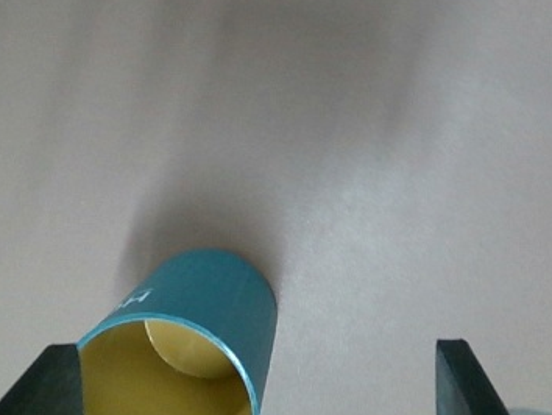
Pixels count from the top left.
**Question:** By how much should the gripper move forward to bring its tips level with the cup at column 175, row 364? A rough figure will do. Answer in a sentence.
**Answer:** The gripper's remaining advance to be level with the cup at column 175, row 364 is 14 cm.

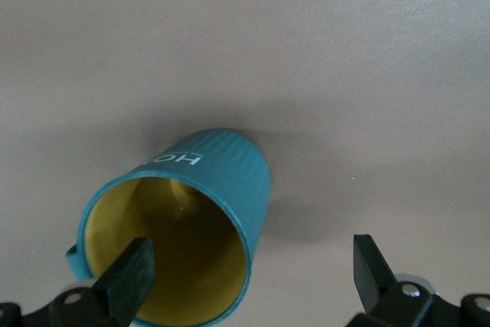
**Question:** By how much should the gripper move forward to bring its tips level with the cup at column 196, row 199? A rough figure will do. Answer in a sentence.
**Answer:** The gripper's remaining advance to be level with the cup at column 196, row 199 is 7 cm.

